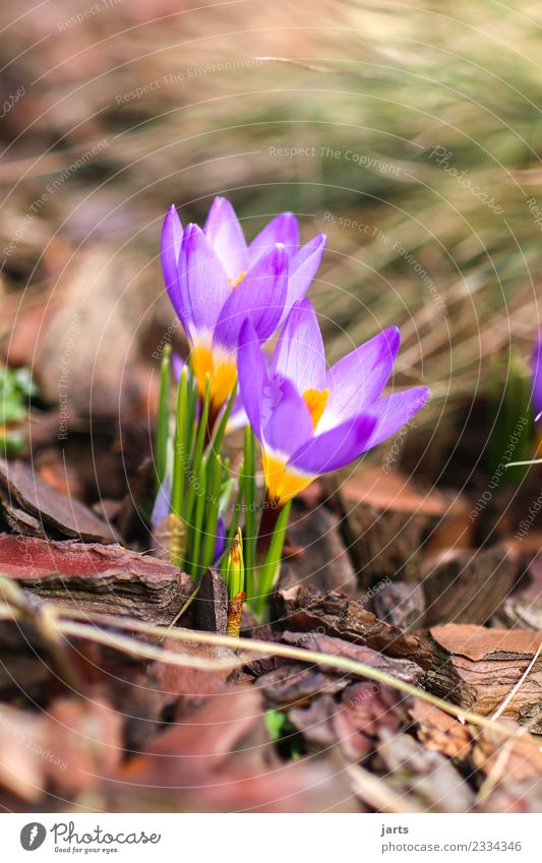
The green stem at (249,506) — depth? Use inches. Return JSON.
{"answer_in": 10.9}

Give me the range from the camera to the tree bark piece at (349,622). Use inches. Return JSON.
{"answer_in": 10.4}

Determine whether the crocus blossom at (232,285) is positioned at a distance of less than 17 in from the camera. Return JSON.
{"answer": true}

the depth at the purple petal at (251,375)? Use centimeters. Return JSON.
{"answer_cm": 24.2}

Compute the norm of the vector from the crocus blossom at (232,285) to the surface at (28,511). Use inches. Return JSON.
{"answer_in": 2.8}

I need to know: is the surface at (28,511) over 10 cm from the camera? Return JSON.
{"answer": true}

